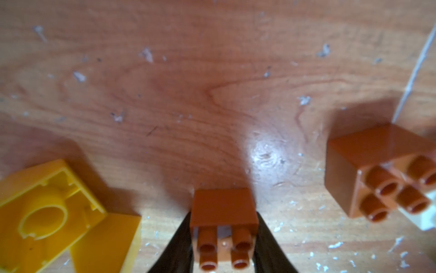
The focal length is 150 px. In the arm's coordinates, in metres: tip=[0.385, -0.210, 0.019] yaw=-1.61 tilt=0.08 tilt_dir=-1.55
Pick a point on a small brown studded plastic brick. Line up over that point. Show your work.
Small brown studded plastic brick: at (223, 205)
Where the gripper would land: (220, 218)
Gap right in the picture ≈ 0.000 m
Gap up in the picture ≈ 0.021 m
Picture right, in the arm's axes = (cos(yaw), sin(yaw)) = (cos(-1.61), sin(-1.61)) = (-0.039, -0.999)
Picture up, in the arm's axes = (-sin(yaw), cos(yaw)) = (0.999, -0.039)
Move = gap right · picture right + gap up · picture up = 0.000 · (-0.039, -0.999) + 0.021 · (0.999, -0.039) = (0.021, -0.001) m
Goal = tip + move = (0.385, -0.210) + (0.021, -0.001) = (0.406, -0.211) m
Distance to move = √(0.021² + (-0.001)²) = 0.021 m
Lined up already (within 0.02 m)? 0.021 ≥ 0.02, so no
